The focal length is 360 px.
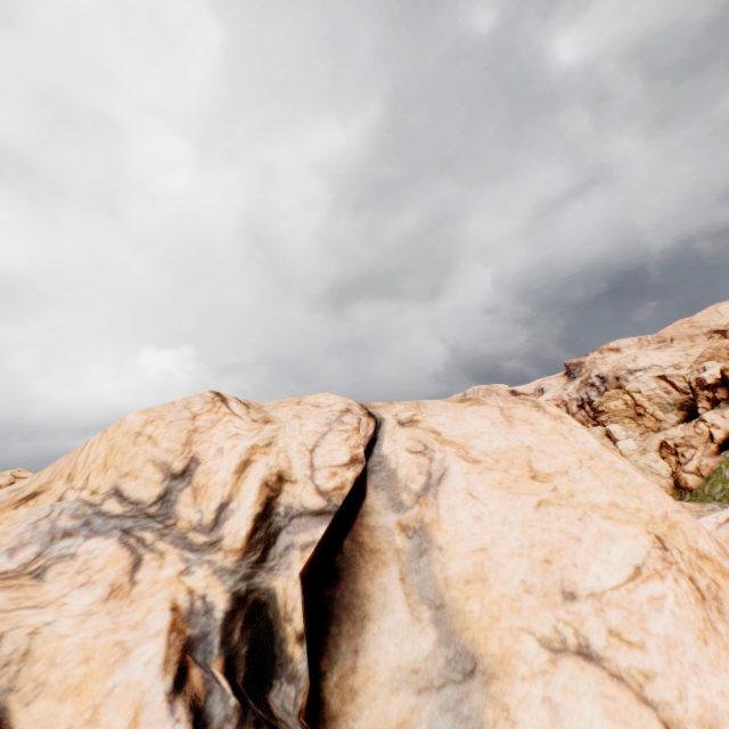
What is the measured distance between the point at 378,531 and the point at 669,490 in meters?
41.6

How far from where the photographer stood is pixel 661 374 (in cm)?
4650

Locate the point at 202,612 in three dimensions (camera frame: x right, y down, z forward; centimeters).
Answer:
(-192, 292, 430)

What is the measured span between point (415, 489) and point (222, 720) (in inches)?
201

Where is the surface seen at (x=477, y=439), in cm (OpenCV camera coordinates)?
(295, 194, 948)

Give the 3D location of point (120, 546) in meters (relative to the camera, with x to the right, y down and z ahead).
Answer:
(-3.29, 2.44, 4.90)

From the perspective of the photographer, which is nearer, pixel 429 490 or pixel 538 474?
pixel 429 490

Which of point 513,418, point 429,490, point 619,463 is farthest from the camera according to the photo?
point 513,418

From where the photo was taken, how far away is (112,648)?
368 cm

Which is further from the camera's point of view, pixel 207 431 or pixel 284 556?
pixel 207 431

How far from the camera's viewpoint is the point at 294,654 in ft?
15.8

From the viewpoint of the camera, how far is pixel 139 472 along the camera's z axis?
595 cm

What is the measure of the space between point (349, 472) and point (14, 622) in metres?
4.69

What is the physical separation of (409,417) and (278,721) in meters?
6.83

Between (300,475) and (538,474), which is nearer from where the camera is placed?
(300,475)

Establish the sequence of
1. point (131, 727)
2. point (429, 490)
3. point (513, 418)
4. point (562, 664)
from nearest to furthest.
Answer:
point (131, 727)
point (562, 664)
point (429, 490)
point (513, 418)

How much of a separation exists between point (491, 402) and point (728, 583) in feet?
20.7

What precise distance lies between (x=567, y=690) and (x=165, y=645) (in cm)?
556

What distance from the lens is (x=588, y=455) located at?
9578 millimetres

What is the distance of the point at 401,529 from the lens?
7.21m

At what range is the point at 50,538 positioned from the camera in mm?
4906

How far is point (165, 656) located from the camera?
3.79 metres

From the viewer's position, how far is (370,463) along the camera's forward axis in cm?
852
